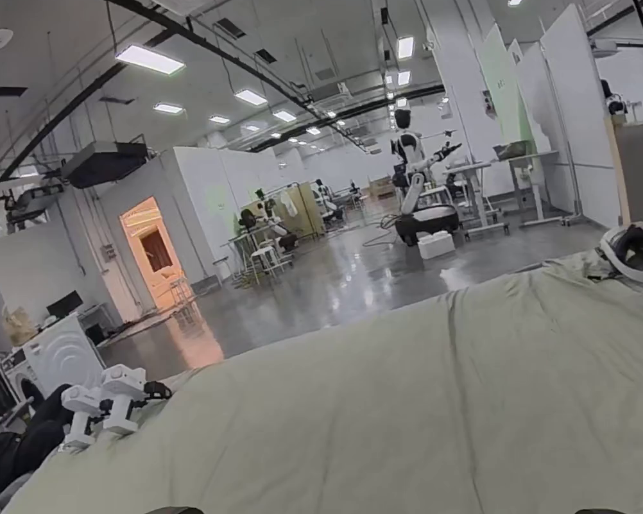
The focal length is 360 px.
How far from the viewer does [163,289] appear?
7247 millimetres

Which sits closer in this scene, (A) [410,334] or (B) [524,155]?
(A) [410,334]

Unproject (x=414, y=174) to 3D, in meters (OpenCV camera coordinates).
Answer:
(1.014, -0.972, 4.064)

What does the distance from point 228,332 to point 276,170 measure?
4.61m

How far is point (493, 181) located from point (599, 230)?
7.507 ft

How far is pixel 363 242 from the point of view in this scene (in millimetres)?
5301

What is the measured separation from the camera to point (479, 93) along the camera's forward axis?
5.08 meters

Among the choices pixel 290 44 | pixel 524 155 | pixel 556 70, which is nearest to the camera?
pixel 556 70

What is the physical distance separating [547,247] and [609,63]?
7.24 metres

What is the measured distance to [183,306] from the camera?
637.2 centimetres

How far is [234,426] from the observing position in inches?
26.42

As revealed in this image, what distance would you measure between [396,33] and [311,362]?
7.14 metres

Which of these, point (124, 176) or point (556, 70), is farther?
point (124, 176)

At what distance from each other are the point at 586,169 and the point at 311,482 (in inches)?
127.09

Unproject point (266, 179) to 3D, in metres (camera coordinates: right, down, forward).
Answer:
(-1.145, -1.608, 7.549)

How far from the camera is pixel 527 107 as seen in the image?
3.19 m

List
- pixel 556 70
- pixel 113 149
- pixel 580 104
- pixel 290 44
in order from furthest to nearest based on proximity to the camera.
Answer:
pixel 290 44 → pixel 113 149 → pixel 556 70 → pixel 580 104

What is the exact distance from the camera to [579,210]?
2.90m

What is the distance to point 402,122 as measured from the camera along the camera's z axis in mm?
4002

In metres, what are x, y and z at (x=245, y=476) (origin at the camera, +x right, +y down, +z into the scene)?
(-0.133, 0.334, 0.498)

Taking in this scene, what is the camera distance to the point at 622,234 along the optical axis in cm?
68.2

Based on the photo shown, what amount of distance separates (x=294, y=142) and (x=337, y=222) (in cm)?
194.2
